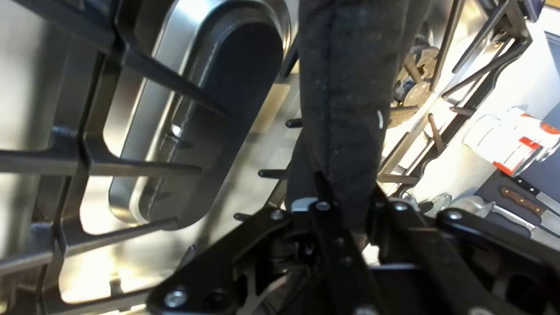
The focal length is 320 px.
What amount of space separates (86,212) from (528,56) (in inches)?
27.88

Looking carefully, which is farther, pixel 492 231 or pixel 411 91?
pixel 411 91

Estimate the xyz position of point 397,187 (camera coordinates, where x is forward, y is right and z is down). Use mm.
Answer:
(545, 195, 49)

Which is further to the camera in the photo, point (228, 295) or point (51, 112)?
point (51, 112)

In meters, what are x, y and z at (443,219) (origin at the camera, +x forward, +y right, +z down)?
(0.120, 0.060, 0.022)

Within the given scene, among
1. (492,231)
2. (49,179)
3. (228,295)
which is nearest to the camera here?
(228,295)

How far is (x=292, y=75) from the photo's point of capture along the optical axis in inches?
13.33

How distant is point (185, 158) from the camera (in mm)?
286

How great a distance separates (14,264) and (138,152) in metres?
0.11

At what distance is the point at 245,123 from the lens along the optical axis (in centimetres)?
30.3

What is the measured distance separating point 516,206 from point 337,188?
1.10 m

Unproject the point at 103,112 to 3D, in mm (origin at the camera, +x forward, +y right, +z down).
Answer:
(200, -111, -29)

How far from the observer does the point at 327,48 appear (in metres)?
0.12

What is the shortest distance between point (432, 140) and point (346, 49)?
0.42 metres

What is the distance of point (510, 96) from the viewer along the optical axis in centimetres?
64.6

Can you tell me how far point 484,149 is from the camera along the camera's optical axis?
62.2 centimetres

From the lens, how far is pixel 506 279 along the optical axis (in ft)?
0.34

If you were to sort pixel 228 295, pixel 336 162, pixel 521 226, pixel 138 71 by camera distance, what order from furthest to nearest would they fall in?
pixel 521 226 → pixel 138 71 → pixel 336 162 → pixel 228 295

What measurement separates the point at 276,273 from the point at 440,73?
14.49 inches

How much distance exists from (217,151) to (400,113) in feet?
0.77

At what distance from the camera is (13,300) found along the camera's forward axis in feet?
0.81

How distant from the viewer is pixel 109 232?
0.24 meters
